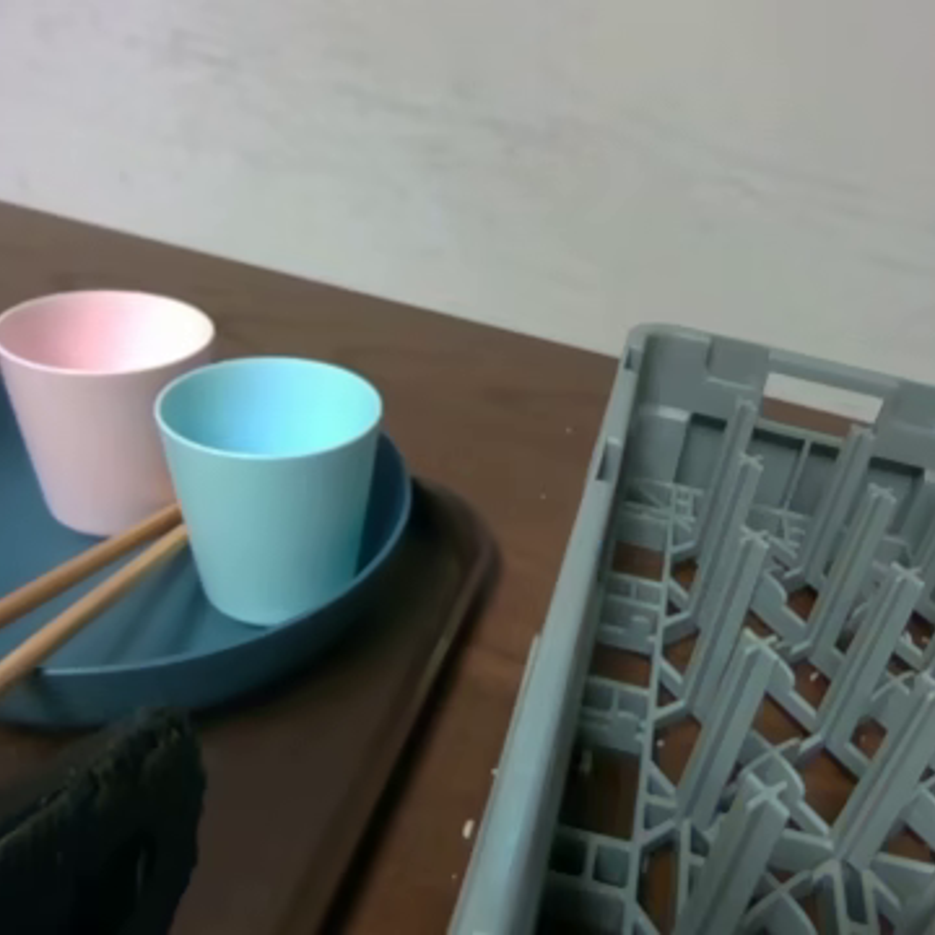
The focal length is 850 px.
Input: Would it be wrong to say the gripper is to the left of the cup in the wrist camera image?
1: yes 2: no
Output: 1
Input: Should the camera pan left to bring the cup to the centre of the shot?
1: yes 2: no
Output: 1
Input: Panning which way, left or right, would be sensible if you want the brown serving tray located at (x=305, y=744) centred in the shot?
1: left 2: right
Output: 1
